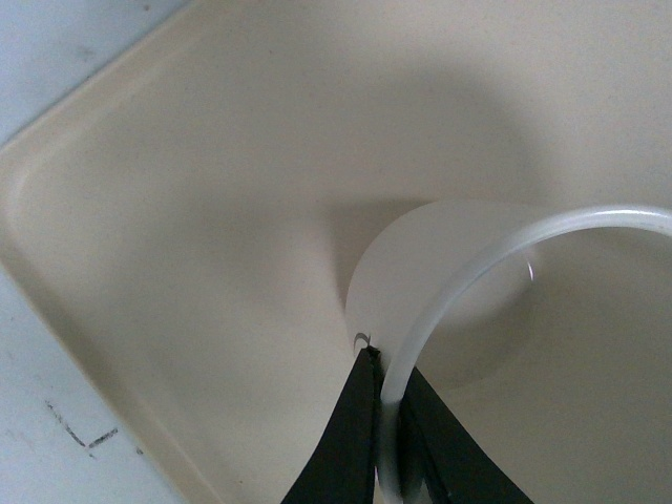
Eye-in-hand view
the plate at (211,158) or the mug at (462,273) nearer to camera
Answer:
The mug.
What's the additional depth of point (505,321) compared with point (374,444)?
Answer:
10.6 centimetres.
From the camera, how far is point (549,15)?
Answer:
16.4 centimetres.
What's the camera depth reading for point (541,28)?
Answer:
16.5 centimetres.
